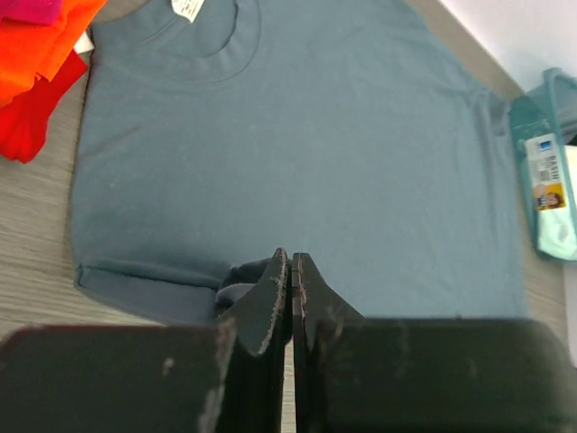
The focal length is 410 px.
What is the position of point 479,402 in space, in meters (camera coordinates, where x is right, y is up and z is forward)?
(0.014, -0.014, 0.030)

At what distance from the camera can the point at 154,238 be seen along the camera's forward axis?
0.292 m

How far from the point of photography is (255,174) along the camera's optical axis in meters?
0.356

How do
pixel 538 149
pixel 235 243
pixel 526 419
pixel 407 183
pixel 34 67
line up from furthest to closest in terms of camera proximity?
pixel 538 149
pixel 407 183
pixel 235 243
pixel 34 67
pixel 526 419

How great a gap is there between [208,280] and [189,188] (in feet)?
0.236

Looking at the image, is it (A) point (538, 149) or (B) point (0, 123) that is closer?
(B) point (0, 123)

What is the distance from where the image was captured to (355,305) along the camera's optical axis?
0.403 m

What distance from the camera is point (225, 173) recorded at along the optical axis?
13.27 inches

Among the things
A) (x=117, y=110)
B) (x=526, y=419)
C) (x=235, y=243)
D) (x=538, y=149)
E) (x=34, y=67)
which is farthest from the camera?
(x=538, y=149)

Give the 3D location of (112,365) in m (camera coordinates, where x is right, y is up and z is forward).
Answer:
(-0.014, -0.012, 0.032)

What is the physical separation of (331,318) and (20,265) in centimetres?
22.8

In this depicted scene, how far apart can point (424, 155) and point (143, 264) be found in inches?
15.21

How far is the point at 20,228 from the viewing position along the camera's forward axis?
0.245m

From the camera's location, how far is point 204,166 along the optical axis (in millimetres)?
326

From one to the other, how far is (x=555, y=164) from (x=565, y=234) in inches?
5.17

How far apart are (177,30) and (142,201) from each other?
147mm

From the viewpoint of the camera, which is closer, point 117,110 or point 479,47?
point 117,110

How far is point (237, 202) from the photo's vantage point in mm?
340

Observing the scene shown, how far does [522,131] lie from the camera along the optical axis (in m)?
0.692

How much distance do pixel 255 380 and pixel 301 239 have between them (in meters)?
0.327

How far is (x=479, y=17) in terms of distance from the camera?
671mm

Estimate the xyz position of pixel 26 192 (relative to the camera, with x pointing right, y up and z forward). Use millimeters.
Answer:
(-159, 15, 249)

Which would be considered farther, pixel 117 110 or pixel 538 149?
pixel 538 149
